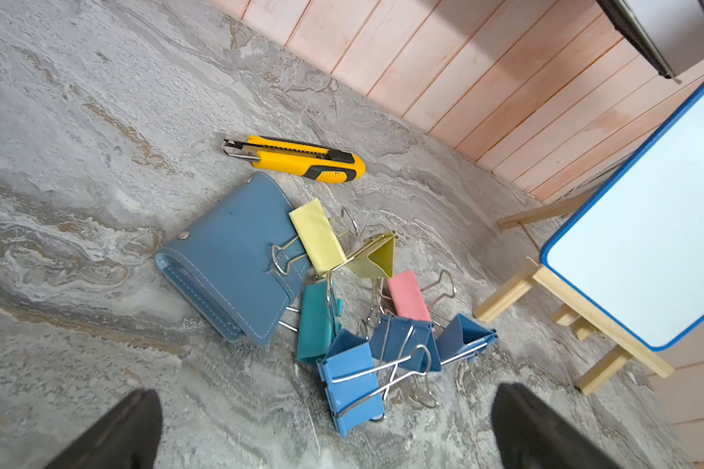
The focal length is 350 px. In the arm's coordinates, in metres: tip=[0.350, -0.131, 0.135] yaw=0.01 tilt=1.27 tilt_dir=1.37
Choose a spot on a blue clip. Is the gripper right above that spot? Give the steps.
Blue clip: pixel (463, 340)
Spot straight below the gripper: (184, 461)
Offset right in the image: about 0.190 m
Offset up in the image: about 0.084 m
Image right, in the arm's axes = (cos(yaw), sin(yaw)) = (cos(0.01), sin(0.01)) = (1.000, 0.010)
Image up, in the arm's axes = (-sin(yaw), cos(yaw)) = (-0.010, 1.000)
Move = offset right * image right + offset up * image up = 0.190 * (1.000, 0.010) + 0.084 * (-0.010, 1.000) = (0.189, 0.086) m
Goal = tip + move = (0.350, -0.131) + (0.189, 0.086) = (0.539, -0.045) m
Distance to move = sqrt(0.189^2 + 0.086^2) = 0.208 m
Lined up (within 0.02 m)? 0.208 >= 0.02, so no
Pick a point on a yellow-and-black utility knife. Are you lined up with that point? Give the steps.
Yellow-and-black utility knife: pixel (327, 165)
Spot straight below the gripper: (184, 461)
Offset right in the image: about 0.068 m
Offset up in the image: about 0.216 m
Image right, in the arm's axes = (cos(yaw), sin(yaw)) = (cos(0.01), sin(0.01)) = (1.000, 0.010)
Image up, in the arm's axes = (-sin(yaw), cos(yaw)) = (-0.010, 1.000)
Move = offset right * image right + offset up * image up = 0.068 * (1.000, 0.010) + 0.216 * (-0.010, 1.000) = (0.066, 0.217) m
Goal = tip + move = (0.350, -0.131) + (0.066, 0.217) = (0.416, 0.086) m
Distance to move = sqrt(0.066^2 + 0.217^2) = 0.227 m
Lined up (within 0.02 m)? 0.227 >= 0.02, so no
